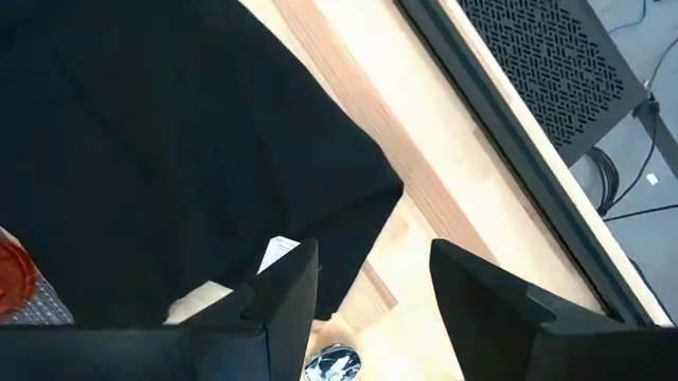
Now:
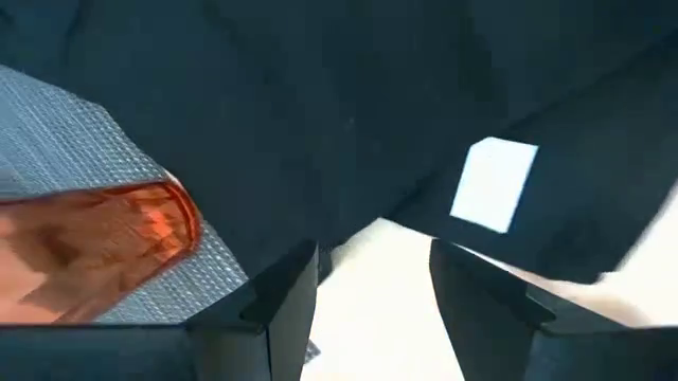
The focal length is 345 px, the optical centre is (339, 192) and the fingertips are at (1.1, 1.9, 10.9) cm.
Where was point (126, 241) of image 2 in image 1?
out of view
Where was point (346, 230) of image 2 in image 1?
[189, 285]
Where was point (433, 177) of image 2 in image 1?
[248, 256]
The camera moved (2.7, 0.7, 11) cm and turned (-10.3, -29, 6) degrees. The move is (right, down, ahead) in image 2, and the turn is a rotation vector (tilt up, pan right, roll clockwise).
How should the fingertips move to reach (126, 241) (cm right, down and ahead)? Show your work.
Same point in image 1: out of view, so can't triangulate
Estimated depth ≈ 19.1 cm
Right of the camera ≈ -12.0 cm
Down from the camera ≈ 2.8 cm
Offset = (right, down, depth) − fingertips = (-12.0, 2.8, 19.1) − (1.1, 1.9, 10.9) = (-13.1, 0.9, 8.2) cm
Would closing now pinch that exact spot? no
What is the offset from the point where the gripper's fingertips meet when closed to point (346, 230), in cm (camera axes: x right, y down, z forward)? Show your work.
Same point in image 1: (189, 285)
Lens distortion: small, but there's too little parallax to triangulate reliably
Estimated depth ≈ 19.2 cm
Right of the camera = (x − centre x) × depth / focal length = (346 − 339) × 19.2 / 345 = 0.4 cm
Down from the camera = (y − centre y) × depth / focal length = (230 − 192) × 19.2 / 345 = 2.1 cm
Offset = (right, down, depth) − fingertips = (0.4, 2.1, 19.2) − (1.1, 1.9, 10.9) = (-0.7, 0.2, 8.3) cm
Would closing now pinch that exact spot? no
